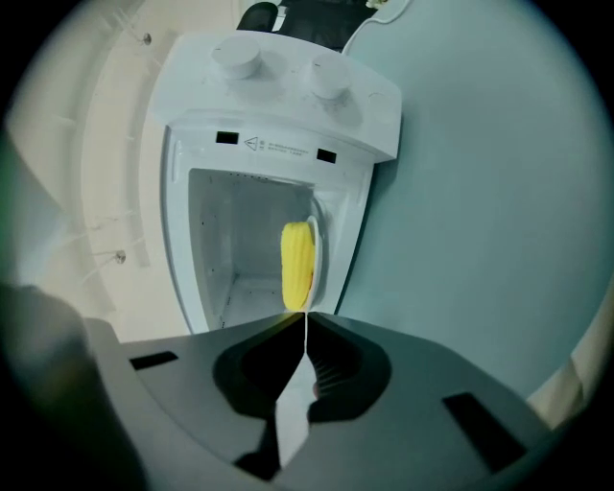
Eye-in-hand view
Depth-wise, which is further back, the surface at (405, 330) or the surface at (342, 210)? The surface at (342, 210)
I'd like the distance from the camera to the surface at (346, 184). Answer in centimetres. Roughly 15.6 cm
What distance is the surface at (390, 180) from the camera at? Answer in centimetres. Roughly 14.9 cm
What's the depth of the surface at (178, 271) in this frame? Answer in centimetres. Roughly 14.1 cm
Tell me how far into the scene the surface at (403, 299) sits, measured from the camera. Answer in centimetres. Roughly 12.8 cm
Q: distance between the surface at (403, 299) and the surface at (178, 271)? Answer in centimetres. Roughly 25.8 cm
